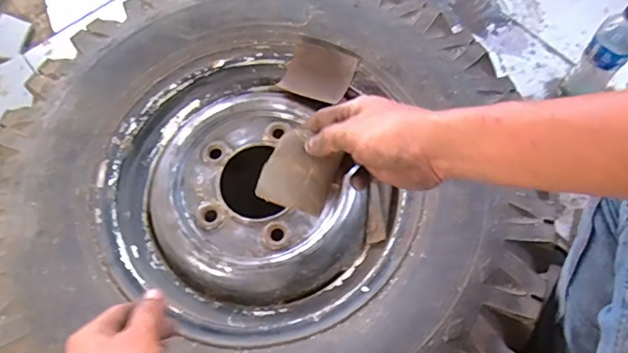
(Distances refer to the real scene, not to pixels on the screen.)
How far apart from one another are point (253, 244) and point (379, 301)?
0.603 feet

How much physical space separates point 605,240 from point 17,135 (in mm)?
737

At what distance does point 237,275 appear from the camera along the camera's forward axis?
2.022ft

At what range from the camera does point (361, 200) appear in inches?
25.82

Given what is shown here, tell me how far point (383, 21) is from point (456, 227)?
331mm

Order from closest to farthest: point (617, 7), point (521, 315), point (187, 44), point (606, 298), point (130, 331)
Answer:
point (130, 331) → point (606, 298) → point (521, 315) → point (187, 44) → point (617, 7)

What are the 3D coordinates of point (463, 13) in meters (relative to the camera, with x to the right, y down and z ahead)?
(0.310, -0.336, 1.003)

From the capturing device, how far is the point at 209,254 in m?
0.626

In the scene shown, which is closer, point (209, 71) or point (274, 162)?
point (274, 162)

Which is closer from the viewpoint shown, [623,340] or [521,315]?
[623,340]

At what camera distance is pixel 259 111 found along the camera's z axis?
0.722 meters

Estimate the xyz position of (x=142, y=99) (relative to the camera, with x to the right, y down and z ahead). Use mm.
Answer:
(-255, -114, 720)

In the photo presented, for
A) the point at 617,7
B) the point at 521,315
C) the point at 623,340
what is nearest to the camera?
the point at 623,340

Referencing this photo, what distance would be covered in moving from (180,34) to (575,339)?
0.668 meters

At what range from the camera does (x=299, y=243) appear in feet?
2.117

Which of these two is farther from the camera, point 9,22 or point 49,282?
point 9,22

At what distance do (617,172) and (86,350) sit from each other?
39.2cm

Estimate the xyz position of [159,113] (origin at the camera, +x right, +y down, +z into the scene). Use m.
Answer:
(-0.235, -0.096, 0.736)

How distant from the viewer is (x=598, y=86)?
833mm

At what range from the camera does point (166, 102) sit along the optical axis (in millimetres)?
742

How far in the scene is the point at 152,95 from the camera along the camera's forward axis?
728mm

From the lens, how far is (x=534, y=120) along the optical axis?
344 millimetres

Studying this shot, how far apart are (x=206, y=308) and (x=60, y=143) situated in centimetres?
30.3
